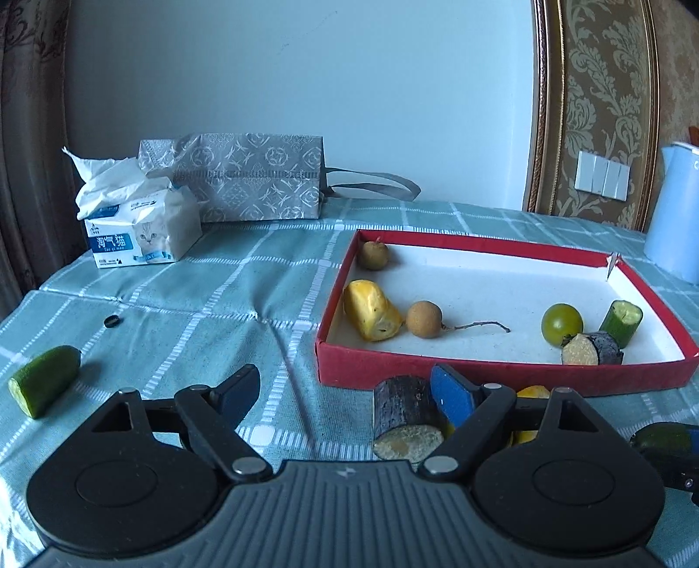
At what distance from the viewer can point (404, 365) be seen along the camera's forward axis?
0.557 feet

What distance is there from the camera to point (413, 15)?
19.88 inches

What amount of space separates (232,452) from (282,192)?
414 millimetres

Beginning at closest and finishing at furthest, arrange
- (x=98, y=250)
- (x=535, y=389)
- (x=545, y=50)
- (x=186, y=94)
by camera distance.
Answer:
1. (x=535, y=389)
2. (x=98, y=250)
3. (x=545, y=50)
4. (x=186, y=94)

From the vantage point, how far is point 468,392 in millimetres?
102

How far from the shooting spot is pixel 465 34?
51.2 cm

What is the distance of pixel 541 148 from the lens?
21.18 inches

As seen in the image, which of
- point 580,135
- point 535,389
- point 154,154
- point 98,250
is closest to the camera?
point 535,389

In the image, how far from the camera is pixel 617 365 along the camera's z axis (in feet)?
0.49

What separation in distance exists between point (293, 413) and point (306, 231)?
11.25 inches

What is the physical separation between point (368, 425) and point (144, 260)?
0.32m

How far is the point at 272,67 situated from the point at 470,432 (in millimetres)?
769

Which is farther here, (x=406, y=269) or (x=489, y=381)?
(x=406, y=269)

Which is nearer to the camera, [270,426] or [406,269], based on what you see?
[270,426]

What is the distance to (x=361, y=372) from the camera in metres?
0.18

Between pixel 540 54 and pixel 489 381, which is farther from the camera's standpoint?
pixel 540 54

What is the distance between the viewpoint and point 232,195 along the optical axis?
42.5 cm

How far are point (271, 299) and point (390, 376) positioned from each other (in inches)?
5.49

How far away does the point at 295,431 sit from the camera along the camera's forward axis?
0.16 m

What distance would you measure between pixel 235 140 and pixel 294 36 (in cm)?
38.6

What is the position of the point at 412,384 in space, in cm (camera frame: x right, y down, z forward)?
(3.2, 4.6, 15.5)

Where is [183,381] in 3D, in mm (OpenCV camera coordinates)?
(-107, 59, 190)

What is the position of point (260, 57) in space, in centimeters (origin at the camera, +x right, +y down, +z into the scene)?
(-19.2, -52.4, 57.9)
